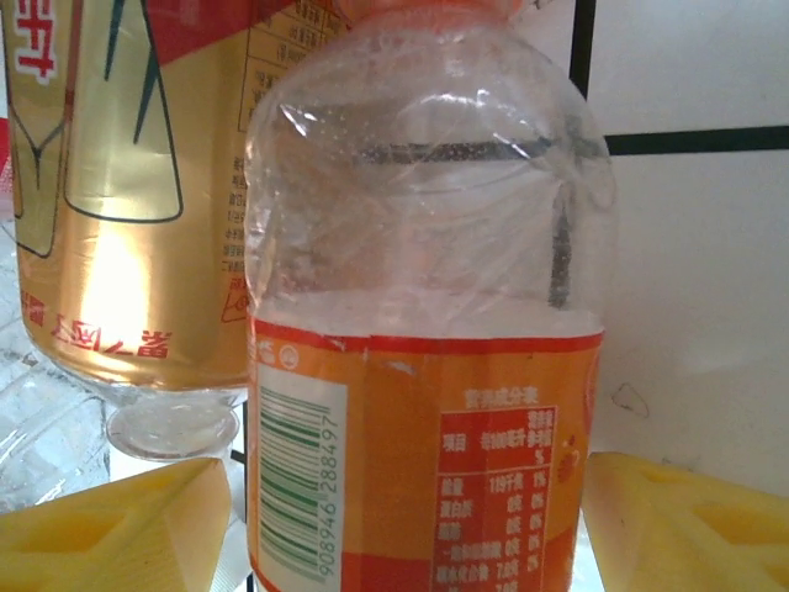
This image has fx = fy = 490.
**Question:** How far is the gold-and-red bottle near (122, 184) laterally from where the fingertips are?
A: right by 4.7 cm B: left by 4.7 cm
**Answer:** B: left by 4.7 cm

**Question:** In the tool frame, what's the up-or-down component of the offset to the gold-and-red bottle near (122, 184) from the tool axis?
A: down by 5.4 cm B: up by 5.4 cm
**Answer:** B: up by 5.4 cm

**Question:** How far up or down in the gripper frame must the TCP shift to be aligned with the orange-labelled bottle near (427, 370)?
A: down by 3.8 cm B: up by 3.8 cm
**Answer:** B: up by 3.8 cm

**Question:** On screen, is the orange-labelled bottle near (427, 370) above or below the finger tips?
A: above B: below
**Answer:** A: above

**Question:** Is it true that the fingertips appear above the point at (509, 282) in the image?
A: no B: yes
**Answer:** A: no

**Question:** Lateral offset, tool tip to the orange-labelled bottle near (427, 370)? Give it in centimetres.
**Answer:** right by 0.2 cm

